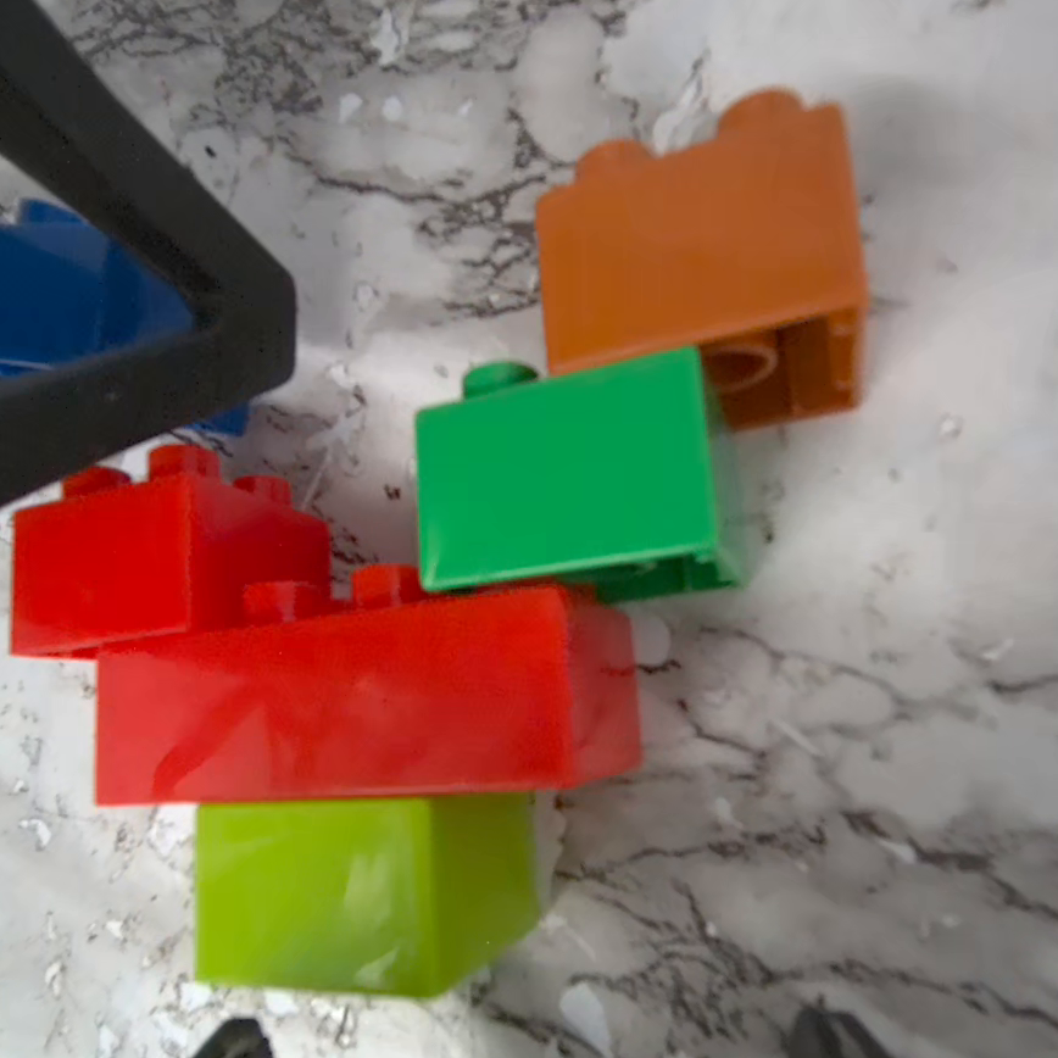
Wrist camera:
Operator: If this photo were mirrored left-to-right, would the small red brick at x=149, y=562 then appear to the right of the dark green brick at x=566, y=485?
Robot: Yes.
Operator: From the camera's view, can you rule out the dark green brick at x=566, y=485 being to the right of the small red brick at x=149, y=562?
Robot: No.
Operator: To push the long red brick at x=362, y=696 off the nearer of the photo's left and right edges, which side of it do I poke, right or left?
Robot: Right.
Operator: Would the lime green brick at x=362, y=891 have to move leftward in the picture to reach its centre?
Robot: No.
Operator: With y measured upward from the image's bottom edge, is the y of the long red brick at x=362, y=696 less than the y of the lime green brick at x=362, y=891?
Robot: No.
